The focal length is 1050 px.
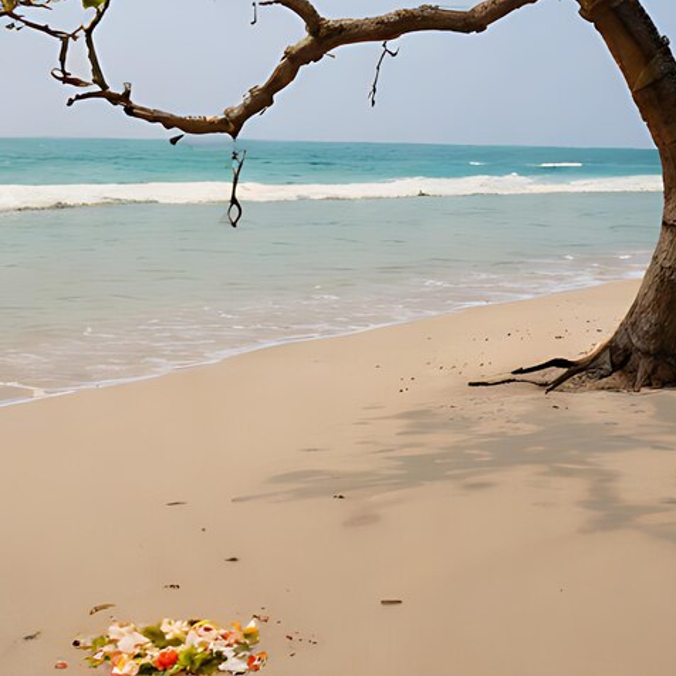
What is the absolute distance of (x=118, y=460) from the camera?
4359 millimetres

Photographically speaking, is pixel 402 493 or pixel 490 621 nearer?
pixel 490 621

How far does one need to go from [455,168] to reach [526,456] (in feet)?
183

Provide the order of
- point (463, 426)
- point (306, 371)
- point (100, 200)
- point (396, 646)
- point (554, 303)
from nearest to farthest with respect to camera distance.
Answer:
1. point (396, 646)
2. point (463, 426)
3. point (306, 371)
4. point (554, 303)
5. point (100, 200)

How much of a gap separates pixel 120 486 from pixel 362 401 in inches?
70.4

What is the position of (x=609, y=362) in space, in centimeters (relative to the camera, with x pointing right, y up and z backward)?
(141, -13, -552)

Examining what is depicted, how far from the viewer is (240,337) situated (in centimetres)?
793

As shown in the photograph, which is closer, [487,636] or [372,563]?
[487,636]

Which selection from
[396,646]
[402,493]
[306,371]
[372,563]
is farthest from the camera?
[306,371]

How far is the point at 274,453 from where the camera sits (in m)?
4.39

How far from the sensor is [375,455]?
4237 millimetres

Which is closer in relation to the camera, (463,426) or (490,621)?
(490,621)

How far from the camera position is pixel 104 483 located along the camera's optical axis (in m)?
4.03

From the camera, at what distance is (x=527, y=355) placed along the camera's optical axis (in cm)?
658

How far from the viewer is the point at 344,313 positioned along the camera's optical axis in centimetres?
917

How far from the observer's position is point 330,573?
3017mm

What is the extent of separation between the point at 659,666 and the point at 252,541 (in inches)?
52.1

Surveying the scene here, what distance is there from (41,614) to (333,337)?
5.08 m

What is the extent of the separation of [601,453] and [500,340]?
338cm

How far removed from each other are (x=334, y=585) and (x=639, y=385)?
281cm

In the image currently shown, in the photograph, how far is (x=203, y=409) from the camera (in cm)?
534

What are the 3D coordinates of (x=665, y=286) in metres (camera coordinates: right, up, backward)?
(1.64, 0.26, -5.35)

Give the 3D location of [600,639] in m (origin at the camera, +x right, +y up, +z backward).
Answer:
(0.63, -0.73, -2.56)
